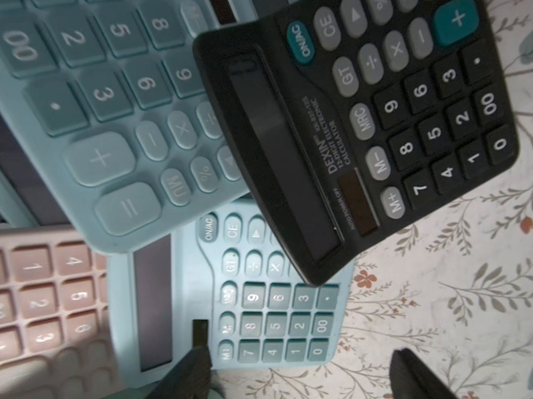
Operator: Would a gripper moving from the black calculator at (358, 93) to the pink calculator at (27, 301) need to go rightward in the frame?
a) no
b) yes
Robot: a
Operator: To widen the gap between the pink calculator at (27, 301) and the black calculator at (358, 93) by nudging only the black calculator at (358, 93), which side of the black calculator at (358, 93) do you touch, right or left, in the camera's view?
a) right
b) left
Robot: b
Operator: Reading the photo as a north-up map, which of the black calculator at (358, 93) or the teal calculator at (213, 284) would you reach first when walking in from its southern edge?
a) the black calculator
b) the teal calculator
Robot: b
